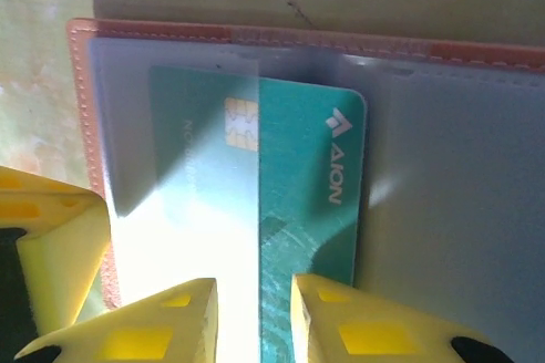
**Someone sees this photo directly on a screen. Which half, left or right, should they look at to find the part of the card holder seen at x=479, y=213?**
Right.

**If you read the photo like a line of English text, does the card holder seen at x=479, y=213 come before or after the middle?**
After.

